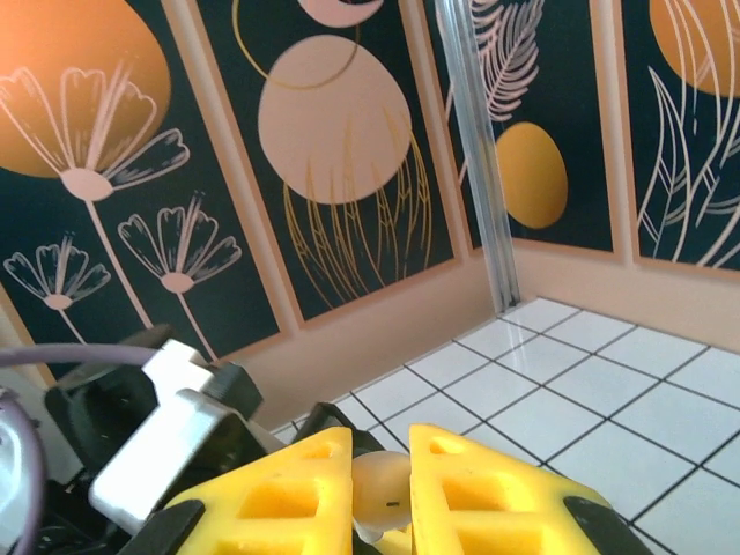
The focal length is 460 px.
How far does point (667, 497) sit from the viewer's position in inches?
16.28

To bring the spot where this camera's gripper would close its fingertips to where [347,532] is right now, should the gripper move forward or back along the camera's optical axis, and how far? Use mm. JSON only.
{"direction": "back", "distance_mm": 32}

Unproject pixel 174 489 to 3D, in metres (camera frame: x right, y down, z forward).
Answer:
(-0.054, 0.057, 0.125)

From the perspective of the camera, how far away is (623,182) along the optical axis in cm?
62.0

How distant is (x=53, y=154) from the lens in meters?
0.567

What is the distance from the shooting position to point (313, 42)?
67.7cm

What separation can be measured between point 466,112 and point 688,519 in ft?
2.145

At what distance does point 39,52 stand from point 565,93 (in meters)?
0.683

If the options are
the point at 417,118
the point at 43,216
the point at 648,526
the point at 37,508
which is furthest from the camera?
the point at 417,118

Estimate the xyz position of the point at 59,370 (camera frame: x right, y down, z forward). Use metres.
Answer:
(-0.424, 0.121, 0.618)

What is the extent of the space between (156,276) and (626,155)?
0.665 metres

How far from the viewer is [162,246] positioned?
642 millimetres

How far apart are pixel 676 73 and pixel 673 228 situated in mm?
186

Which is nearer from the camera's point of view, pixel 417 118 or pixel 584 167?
pixel 584 167

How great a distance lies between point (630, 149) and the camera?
0.592 meters

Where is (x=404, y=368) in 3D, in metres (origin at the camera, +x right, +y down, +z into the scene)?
(0.056, 0.141, 0.750)

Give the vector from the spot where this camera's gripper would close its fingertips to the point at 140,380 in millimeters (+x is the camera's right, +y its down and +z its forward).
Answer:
(-99, 7, 98)

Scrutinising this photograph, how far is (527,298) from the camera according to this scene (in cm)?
87.9

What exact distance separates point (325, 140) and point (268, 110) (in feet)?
0.317

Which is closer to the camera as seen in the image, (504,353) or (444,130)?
(504,353)

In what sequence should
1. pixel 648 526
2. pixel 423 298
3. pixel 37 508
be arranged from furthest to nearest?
pixel 423 298 > pixel 648 526 > pixel 37 508

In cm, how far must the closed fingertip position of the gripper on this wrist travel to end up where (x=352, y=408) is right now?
61.1

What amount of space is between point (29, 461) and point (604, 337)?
688mm

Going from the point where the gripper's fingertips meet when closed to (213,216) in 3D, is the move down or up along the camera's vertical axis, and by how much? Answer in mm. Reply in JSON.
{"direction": "up", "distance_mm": 130}

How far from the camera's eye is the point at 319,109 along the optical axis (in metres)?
0.704

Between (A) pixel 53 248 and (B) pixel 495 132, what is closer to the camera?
(A) pixel 53 248

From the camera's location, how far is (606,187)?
646 millimetres
